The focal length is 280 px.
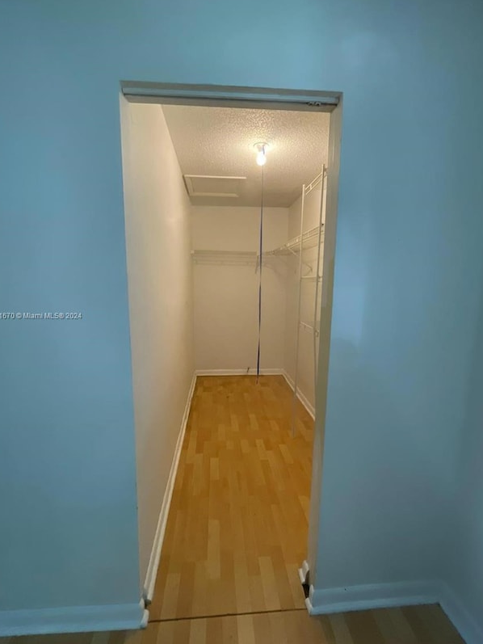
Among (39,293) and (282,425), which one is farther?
(282,425)

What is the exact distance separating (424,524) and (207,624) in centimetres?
101

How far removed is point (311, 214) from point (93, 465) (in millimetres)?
2996

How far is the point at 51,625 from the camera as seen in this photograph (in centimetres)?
115

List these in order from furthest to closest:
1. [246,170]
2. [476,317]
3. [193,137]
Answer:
1. [246,170]
2. [193,137]
3. [476,317]

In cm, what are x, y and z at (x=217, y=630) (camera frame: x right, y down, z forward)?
(-10, 126, 117)

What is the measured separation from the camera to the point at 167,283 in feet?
6.21

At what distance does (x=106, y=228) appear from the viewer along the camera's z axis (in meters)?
0.93

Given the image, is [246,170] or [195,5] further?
[246,170]

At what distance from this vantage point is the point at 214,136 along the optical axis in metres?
1.97

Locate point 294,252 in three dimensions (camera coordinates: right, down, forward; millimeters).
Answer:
(697, -924, 3716)

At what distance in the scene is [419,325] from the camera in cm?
110

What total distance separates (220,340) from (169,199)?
8.65 ft

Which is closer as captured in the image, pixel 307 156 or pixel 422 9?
pixel 422 9

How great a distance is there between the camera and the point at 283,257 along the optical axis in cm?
423

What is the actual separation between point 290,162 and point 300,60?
167 cm

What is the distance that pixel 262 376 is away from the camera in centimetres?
433

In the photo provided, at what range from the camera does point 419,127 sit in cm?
99

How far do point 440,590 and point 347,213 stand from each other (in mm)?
1712

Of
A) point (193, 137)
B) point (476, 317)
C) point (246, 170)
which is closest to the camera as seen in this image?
point (476, 317)

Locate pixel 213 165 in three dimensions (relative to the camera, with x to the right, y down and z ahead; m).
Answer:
(-0.26, -1.43, 2.53)

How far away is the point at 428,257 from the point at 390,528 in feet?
3.76

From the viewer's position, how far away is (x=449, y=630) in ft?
3.98
